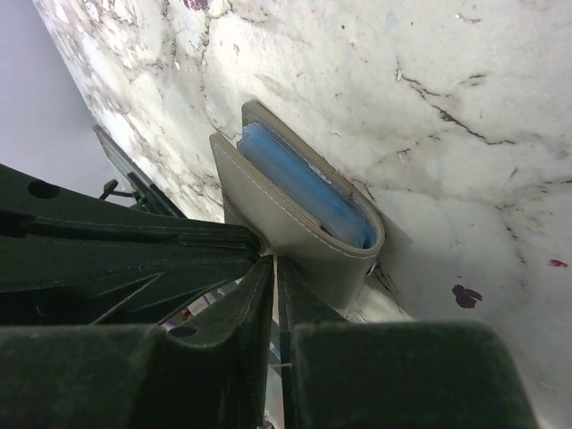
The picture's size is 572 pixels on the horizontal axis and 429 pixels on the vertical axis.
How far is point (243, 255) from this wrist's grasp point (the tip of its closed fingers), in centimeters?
1.5

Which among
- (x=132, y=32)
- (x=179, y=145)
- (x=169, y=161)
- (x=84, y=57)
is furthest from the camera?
(x=84, y=57)

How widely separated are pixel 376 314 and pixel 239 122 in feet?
0.338

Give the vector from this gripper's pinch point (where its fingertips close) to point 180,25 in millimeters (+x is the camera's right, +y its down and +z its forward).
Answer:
(-44, -106, 8)

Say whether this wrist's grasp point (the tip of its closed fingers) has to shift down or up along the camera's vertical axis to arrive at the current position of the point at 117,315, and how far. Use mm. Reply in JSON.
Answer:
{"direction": "down", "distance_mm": 22}

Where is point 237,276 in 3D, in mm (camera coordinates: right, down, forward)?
(-22, 25, 150)

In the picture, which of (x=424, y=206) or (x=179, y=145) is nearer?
(x=424, y=206)

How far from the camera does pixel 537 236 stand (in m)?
0.073

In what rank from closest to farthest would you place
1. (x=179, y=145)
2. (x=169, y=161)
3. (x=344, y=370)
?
(x=344, y=370)
(x=179, y=145)
(x=169, y=161)

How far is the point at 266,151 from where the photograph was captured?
12.8 cm

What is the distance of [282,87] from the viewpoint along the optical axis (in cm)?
11.9

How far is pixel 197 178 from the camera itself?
10.30 inches

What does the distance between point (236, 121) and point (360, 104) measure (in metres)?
0.080

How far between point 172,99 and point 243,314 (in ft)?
0.577

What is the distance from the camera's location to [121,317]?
149mm

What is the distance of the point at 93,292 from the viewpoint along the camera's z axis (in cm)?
13.5

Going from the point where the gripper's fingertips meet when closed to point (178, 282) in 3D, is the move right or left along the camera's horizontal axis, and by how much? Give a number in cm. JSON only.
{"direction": "left", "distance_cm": 3.9}

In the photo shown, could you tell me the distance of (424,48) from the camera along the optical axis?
0.072 metres

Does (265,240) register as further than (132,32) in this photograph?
No

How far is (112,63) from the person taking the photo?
29.7 cm

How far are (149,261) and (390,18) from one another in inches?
4.17

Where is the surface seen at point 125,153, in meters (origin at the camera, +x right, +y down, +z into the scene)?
(-0.256, -0.100, 0.547)

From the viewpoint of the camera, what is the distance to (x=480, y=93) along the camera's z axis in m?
0.068

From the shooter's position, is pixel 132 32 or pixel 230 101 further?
pixel 132 32

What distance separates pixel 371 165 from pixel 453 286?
0.042 meters

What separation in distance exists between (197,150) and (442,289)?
0.175 m

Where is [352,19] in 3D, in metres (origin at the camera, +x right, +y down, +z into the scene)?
(0.015, -0.047, 0.083)
